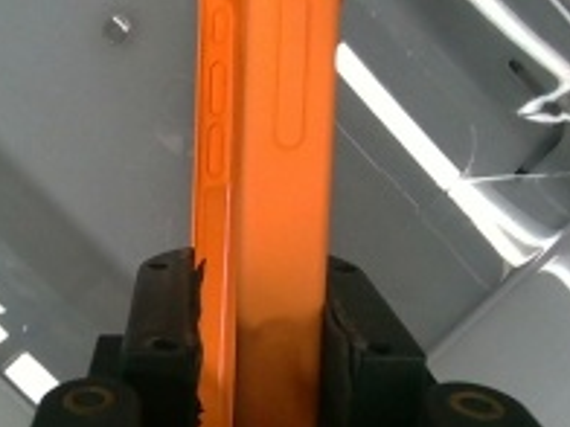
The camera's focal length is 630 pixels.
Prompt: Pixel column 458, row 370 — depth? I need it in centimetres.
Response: 16.8

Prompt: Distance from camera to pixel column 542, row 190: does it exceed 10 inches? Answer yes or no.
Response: No.

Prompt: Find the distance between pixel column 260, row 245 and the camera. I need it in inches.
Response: 3.1

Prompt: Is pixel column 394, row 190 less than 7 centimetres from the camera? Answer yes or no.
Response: No.

